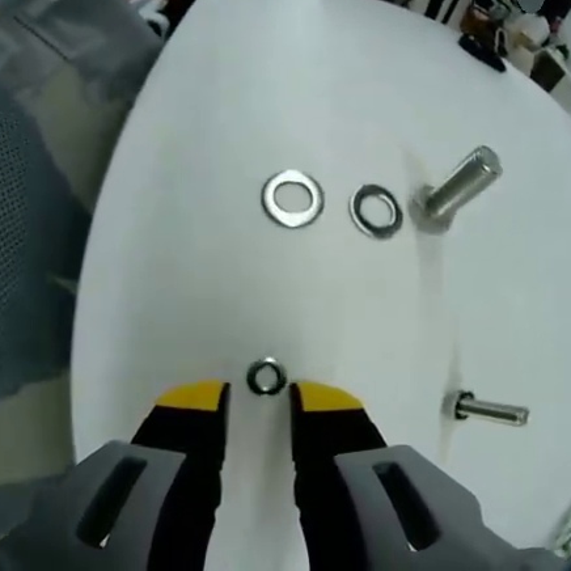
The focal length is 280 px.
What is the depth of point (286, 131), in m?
0.166
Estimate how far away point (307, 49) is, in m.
0.199
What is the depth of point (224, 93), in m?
0.177
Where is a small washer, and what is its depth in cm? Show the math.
Pixel: (269, 375)
Endpoints: (246, 376), (286, 376)
Size in the image = 286 - 246 = 40 px
Real size ≈ 1.9 cm
Distance from the camera = focal length × real size / size in the image = 280 × 1.9 / 40 = 13.3 cm
